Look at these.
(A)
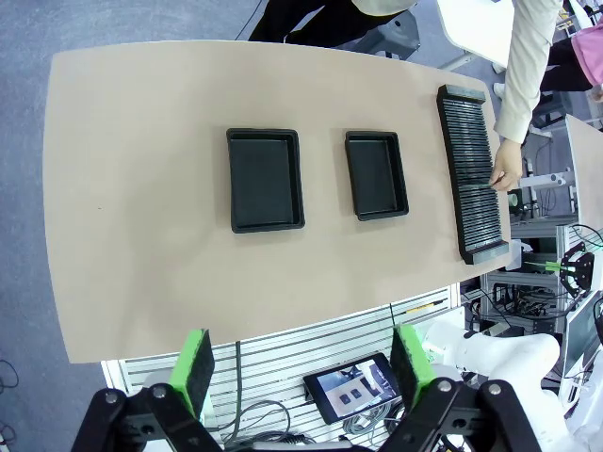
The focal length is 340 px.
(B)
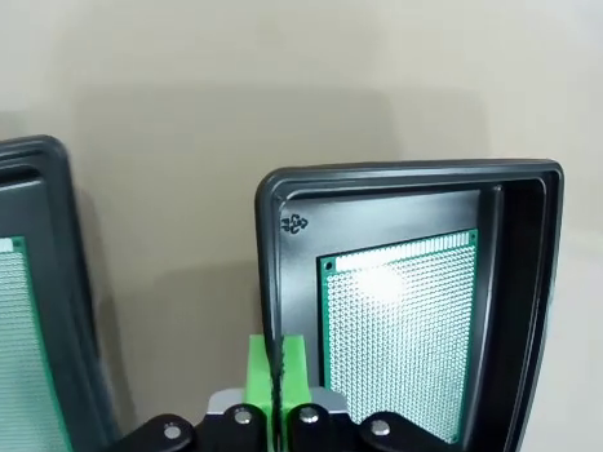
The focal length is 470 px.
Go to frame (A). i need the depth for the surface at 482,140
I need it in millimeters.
865 mm
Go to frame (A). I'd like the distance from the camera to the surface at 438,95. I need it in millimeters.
812 mm
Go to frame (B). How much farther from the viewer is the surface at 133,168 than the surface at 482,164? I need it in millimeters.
34 mm
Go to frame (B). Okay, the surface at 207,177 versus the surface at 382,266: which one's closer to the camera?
The surface at 382,266
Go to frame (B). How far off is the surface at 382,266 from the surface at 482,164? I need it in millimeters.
51 mm
